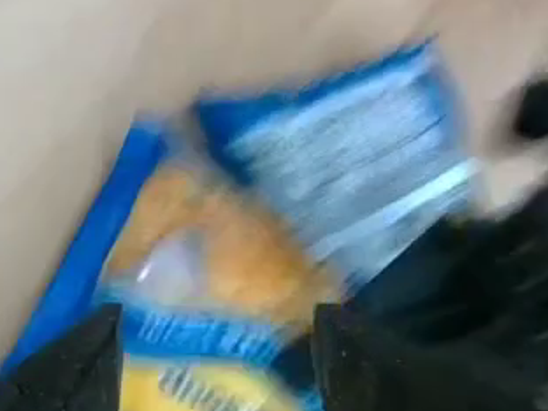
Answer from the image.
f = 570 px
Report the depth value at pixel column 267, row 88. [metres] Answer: Around 0.261 metres
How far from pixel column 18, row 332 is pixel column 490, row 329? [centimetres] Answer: Around 15.2 centimetres
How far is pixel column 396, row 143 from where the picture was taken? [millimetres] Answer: Around 227 millimetres
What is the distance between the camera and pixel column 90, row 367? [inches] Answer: Around 2.9 inches
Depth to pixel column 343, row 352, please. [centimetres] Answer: Around 9.3 centimetres
